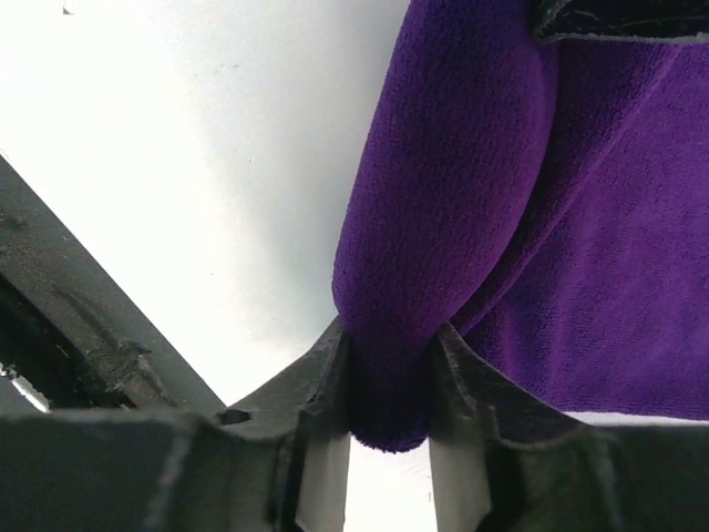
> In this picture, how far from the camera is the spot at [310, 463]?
65 mm
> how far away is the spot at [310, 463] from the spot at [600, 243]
133 mm
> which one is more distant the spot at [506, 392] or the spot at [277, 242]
the spot at [277, 242]
